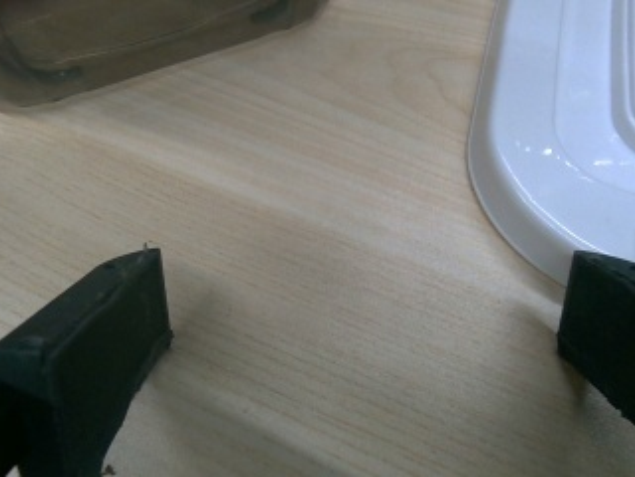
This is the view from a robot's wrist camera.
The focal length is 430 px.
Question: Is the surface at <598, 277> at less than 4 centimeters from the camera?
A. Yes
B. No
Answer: B

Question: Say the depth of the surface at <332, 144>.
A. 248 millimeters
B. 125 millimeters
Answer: B

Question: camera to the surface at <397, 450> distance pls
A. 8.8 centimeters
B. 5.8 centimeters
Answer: A

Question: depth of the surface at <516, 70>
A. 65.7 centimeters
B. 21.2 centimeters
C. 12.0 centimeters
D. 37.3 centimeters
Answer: C

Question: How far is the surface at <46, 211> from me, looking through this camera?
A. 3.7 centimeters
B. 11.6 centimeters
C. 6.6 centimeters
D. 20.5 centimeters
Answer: B

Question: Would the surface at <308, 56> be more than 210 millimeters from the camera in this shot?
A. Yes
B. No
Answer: B

